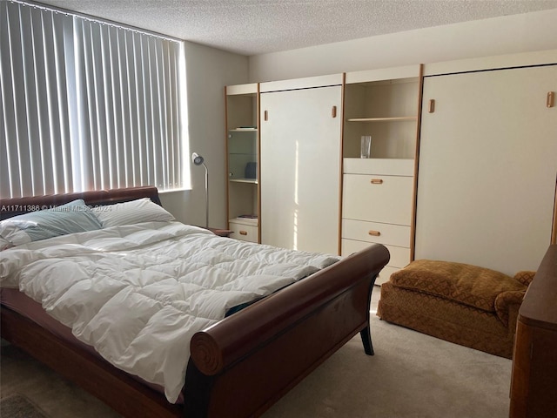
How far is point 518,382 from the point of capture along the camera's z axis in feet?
3.81

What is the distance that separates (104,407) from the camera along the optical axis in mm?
2057

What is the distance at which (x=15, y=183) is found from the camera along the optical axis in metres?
2.98

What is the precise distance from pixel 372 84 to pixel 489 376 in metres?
2.78

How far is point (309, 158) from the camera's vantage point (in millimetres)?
4070

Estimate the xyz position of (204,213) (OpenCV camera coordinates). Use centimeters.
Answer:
(-82, 5, 450)

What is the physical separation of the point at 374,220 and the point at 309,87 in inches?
56.9

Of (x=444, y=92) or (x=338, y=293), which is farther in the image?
(x=444, y=92)

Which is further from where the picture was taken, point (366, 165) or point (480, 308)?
point (366, 165)

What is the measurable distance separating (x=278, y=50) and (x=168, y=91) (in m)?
1.37

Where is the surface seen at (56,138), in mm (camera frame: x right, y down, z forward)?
(-1738, -554, 3189)

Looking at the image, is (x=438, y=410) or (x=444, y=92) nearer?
(x=438, y=410)

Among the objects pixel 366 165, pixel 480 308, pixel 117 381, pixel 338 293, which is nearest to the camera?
pixel 117 381

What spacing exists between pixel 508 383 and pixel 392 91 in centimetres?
269

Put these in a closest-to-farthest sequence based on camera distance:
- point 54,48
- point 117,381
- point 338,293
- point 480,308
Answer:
point 117,381
point 338,293
point 480,308
point 54,48

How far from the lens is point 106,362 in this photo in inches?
70.8

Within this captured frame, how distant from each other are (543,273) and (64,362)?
220cm

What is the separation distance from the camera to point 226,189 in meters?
4.73

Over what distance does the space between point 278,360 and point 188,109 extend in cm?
310

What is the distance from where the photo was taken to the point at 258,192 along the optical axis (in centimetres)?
448

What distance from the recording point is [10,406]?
80.6 inches

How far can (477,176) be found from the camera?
10.5 feet

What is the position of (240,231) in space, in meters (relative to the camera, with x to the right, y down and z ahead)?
(-0.44, 0.26, 4.70)
